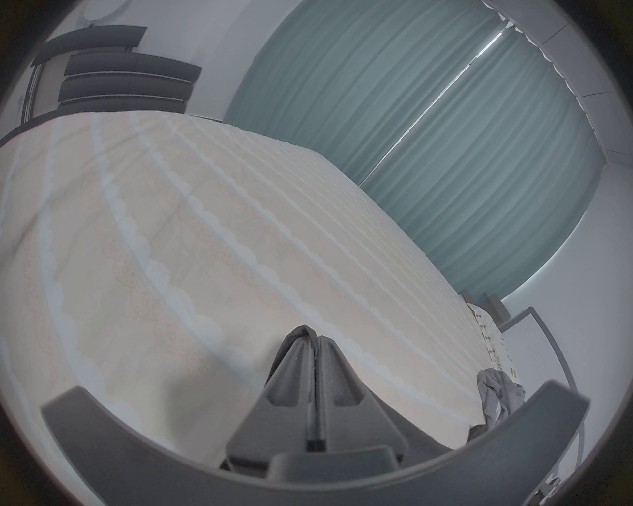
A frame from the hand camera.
What is the direct line distance between pixel [166, 182] and pixel [346, 203]? (Unit: m) Answer: ~0.470 metres
I want the one farther from the camera, pixel [350, 291] or pixel [346, 203]. Answer: pixel [346, 203]
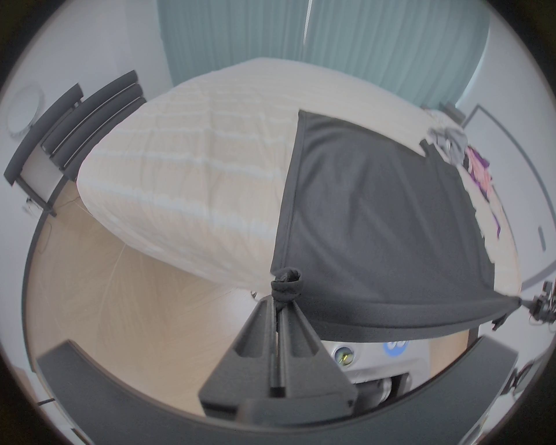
What is the direct line distance between pixel [235, 280] and pixel [238, 251]? (Unit: m) Answer: ~0.115 metres
